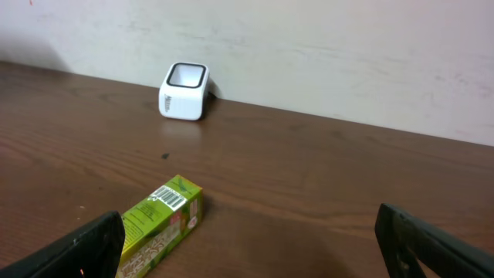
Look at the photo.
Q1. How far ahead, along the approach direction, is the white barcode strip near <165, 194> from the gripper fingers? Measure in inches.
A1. 5.1

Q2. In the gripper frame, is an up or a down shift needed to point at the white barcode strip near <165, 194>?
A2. down

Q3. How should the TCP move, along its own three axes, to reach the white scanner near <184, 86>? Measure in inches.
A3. left by 4.8; down by 1.5; forward by 16.2

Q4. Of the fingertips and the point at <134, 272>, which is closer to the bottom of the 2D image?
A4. the point at <134, 272>

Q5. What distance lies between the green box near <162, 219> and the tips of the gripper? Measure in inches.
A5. 5.9

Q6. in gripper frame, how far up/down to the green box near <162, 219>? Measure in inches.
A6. down by 3.4

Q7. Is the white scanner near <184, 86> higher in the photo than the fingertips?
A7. yes

